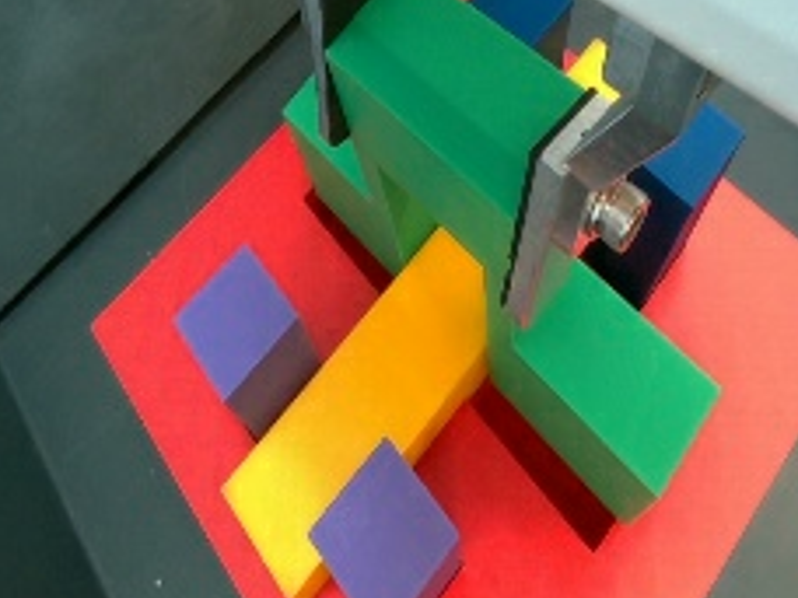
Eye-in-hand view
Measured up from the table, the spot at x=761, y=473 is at 5.3 centimeters.
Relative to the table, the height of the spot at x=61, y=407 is 0.0 centimeters.
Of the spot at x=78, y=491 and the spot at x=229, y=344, the spot at x=229, y=344 is higher.
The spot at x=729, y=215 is 5.3 centimeters above the table.
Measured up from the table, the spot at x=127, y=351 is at 5.4 centimeters.
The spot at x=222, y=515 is 5.4 centimeters above the table.
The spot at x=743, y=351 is 5.3 centimeters above the table.
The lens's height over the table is 26.0 centimeters.
